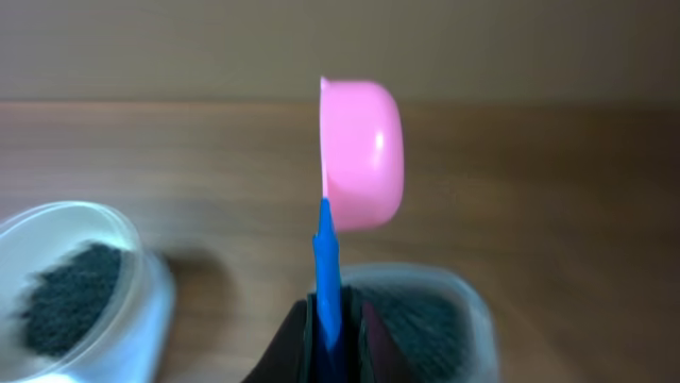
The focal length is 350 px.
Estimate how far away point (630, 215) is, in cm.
43.0
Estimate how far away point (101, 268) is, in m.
0.373
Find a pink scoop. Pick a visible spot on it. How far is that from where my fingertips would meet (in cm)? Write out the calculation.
Where the fingertips would meet: pixel (335, 317), depth ≈ 9.5 cm
Pink scoop: pixel (362, 144), depth ≈ 13.2 cm
Ahead = object depth - fingertip depth = 13.2 - 9.5 = 3.7 cm
Right of the fingertips ≈ 1.0 cm
Down from the fingertips ≈ -5.3 cm
Total distance = √(ahead² + right² + down²) = √(3.7² + 1.0² + (-5.3)²) = 6.5 cm
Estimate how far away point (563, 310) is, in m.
0.379
